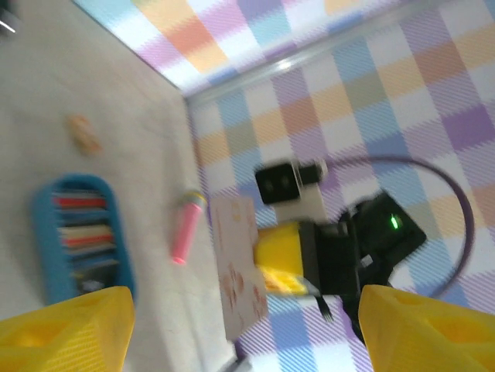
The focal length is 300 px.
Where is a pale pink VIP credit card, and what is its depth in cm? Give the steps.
Position in the image: (243, 292)
Endpoints: (230, 198), (247, 328)
Apparent span = sqrt((247 - 230)**2 + (328 - 198)**2) = 131 px
Physical span ~ 8.3 cm
Depth = focal length * physical span / apparent span = 300 * 8.3 / 131 = 19.0 cm
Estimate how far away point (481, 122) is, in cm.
68.4
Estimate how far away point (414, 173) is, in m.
0.714
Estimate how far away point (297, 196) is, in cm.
28.9
